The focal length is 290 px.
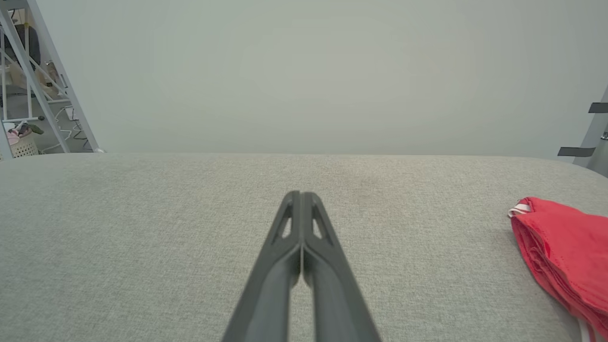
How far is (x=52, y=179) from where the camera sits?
1.384 ft

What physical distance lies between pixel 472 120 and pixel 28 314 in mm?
710

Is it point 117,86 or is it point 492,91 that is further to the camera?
point 117,86

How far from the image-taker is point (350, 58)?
1.877 feet

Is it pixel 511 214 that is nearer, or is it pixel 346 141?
pixel 511 214

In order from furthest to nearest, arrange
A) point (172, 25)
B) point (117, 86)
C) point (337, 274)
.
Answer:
point (117, 86)
point (172, 25)
point (337, 274)

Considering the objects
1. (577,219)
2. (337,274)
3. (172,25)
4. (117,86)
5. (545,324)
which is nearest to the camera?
(337,274)

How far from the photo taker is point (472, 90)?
566mm

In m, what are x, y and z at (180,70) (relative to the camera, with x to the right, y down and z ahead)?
(-0.280, -0.227, 0.649)

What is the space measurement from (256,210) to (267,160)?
0.442 ft

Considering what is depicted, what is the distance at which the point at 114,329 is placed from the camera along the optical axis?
214 mm

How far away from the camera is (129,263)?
26.7cm

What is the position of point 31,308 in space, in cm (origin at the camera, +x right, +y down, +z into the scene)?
(-23.1, 11.7, 22.9)

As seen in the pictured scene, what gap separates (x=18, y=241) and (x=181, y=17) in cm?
48.9

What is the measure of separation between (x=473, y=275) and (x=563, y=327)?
0.06m

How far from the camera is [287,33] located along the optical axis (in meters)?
0.57

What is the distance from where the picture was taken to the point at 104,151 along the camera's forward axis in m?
0.82

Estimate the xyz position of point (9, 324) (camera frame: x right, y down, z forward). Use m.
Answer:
(-0.242, 0.127, 0.218)

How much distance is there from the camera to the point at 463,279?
24.3 cm

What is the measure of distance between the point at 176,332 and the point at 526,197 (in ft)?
1.16

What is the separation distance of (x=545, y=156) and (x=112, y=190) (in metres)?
0.79

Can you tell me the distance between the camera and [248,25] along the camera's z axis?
571 mm

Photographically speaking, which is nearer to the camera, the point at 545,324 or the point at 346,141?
the point at 545,324
